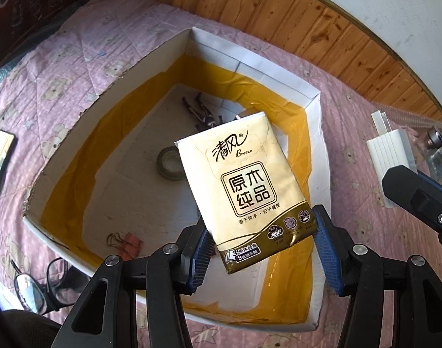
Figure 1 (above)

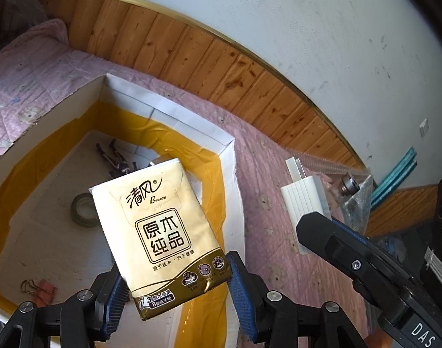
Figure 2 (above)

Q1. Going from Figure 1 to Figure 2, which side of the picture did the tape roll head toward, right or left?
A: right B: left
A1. B: left

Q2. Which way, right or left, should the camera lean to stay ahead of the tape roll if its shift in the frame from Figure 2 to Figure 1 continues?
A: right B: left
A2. A: right

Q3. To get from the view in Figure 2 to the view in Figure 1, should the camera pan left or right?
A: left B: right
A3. A: left

